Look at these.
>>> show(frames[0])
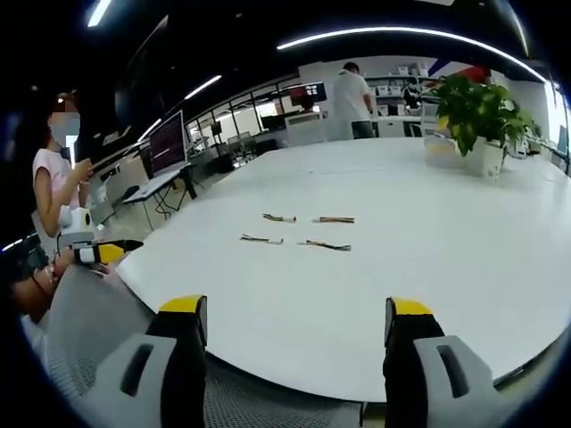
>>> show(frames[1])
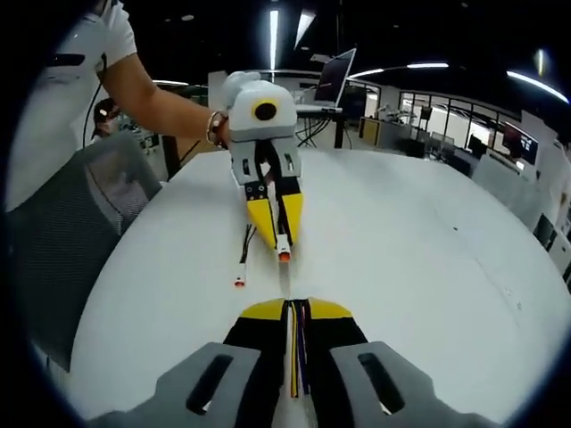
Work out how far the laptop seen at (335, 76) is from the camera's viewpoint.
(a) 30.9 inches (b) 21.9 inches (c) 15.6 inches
(b)
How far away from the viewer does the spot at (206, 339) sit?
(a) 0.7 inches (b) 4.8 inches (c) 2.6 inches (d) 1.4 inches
(b)
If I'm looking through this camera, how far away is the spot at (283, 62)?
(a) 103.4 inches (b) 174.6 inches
(b)
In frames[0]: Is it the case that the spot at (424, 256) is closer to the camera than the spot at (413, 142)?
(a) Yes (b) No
(a)
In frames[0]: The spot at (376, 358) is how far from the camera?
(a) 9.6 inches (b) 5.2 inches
(b)
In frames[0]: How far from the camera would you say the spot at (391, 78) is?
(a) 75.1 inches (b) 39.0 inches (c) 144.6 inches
(c)
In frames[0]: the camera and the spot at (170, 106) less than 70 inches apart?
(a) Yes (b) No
(b)
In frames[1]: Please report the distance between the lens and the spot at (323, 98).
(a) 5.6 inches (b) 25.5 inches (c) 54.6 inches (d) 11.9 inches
(b)
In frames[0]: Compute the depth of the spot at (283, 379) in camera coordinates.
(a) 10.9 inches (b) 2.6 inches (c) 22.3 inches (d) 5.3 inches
(d)
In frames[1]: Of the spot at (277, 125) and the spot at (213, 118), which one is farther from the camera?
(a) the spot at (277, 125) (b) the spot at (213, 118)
(b)
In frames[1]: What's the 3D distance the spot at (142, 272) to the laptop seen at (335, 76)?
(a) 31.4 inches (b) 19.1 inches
(a)
